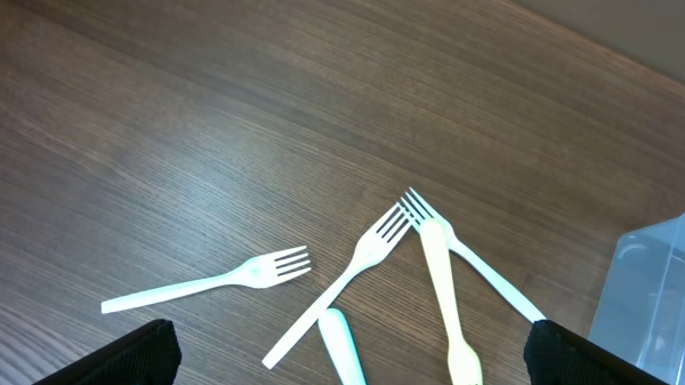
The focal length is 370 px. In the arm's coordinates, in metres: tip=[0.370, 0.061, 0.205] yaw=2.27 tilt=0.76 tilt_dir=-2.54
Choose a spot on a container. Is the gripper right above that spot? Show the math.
Container: pixel (655, 327)
Spot straight below the gripper: (328, 324)
Gap right in the picture ~ 0.231 m
Gap up in the picture ~ 0.002 m
Picture right, in the arm's axes = (cos(yaw), sin(yaw)) = (cos(2.27), sin(2.27)) = (-0.644, 0.765)
Picture up, in the arm's axes = (-sin(yaw), cos(yaw)) = (-0.765, -0.644)
Move = gap right * picture right + gap up * picture up = 0.231 * (-0.644, 0.765) + 0.002 * (-0.765, -0.644) = (-0.150, 0.175) m
Target = tip + move = (0.370, 0.061) + (-0.150, 0.175) = (0.220, 0.236) m
Distance to move = sqrt((-0.150)**2 + 0.175**2) = 0.230 m
Lined up (within 0.02 m)? 0.230 >= 0.02, so no
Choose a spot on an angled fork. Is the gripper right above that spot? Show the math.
Angled fork: pixel (267, 270)
Spot straight below the gripper: (328, 324)
Gap right in the picture ~ -0.052 m
Gap up in the picture ~ 0.044 m
Picture right, in the arm's axes = (cos(yaw), sin(yaw)) = (cos(2.27), sin(2.27)) = (-0.644, 0.765)
Picture up, in the arm's axes = (-sin(yaw), cos(yaw)) = (-0.765, -0.644)
Move = gap right * picture right + gap up * picture up = -0.052 * (-0.644, 0.765) + 0.044 * (-0.765, -0.644) = (0.000, -0.068) m
Target = tip + move = (0.370, 0.061) + (0.000, -0.068) = (0.370, -0.007) m
Distance to move = sqrt(0.000**2 + (-0.068)**2) = 0.068 m
Lined up (within 0.02 m)? 0.068 >= 0.02, so no
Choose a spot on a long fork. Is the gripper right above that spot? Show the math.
Long fork: pixel (381, 238)
Spot straight below the gripper: (328, 324)
Gap right in the picture ~ 0.044 m
Gap up in the picture ~ 0.074 m
Picture right, in the arm's axes = (cos(yaw), sin(yaw)) = (cos(2.27), sin(2.27)) = (-0.644, 0.765)
Picture up, in the arm's axes = (-sin(yaw), cos(yaw)) = (-0.765, -0.644)
Move = gap right * picture right + gap up * picture up = 0.044 * (-0.644, 0.765) + 0.074 * (-0.765, -0.644) = (-0.085, -0.014) m
Target = tip + move = (0.370, 0.061) + (-0.085, -0.014) = (0.285, 0.047) m
Distance to move = sqrt((-0.085)**2 + (-0.014)**2) = 0.086 m
Lined up (within 0.02 m)? 0.086 >= 0.02, so no
